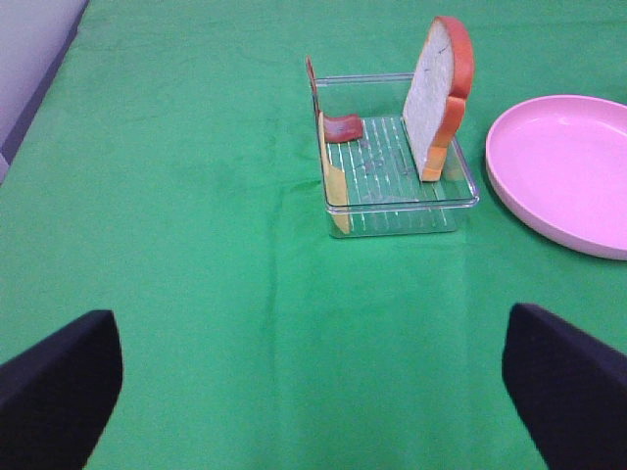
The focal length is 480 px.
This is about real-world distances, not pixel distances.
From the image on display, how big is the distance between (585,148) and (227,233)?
38.1 cm

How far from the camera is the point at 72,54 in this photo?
638 millimetres

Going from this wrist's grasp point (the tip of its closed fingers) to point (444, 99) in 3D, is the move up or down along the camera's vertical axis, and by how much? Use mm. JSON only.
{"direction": "up", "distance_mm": 131}

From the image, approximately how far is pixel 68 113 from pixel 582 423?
1.949 ft

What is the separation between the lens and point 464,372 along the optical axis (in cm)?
36.5

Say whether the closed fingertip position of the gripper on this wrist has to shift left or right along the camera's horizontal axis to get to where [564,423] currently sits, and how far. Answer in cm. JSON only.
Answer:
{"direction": "right", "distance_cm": 5.1}

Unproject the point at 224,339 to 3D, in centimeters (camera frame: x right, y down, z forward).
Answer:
(-6.8, 9.9, 38.1)

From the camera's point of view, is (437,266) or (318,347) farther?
(437,266)

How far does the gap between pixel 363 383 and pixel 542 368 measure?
0.888 feet

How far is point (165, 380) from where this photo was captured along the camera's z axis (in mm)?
360

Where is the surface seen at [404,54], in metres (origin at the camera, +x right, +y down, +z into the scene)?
(0.123, -0.211, 0.643)

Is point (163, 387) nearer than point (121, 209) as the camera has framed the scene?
Yes

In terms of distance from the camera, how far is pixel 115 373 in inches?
4.63

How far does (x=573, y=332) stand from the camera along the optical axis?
0.334 ft

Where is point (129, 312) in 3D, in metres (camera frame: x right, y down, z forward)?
(-0.148, 0.081, 0.396)

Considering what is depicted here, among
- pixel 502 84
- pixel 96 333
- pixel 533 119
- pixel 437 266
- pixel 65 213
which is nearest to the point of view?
pixel 96 333

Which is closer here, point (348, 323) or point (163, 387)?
point (163, 387)

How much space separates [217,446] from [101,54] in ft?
1.717

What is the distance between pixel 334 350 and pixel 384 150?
0.235 m

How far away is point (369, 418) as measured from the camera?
34.3 cm

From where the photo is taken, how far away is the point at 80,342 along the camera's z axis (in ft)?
0.330

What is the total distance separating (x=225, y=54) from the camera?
0.641 metres

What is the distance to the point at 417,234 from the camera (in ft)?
1.470

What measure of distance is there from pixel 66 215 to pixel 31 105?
0.667 ft

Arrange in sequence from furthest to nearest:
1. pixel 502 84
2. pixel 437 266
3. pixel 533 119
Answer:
pixel 502 84, pixel 533 119, pixel 437 266

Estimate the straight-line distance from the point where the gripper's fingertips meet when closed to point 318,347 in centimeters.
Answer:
26.7

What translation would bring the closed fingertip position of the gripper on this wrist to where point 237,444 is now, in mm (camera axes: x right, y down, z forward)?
(-50, 126, 212)
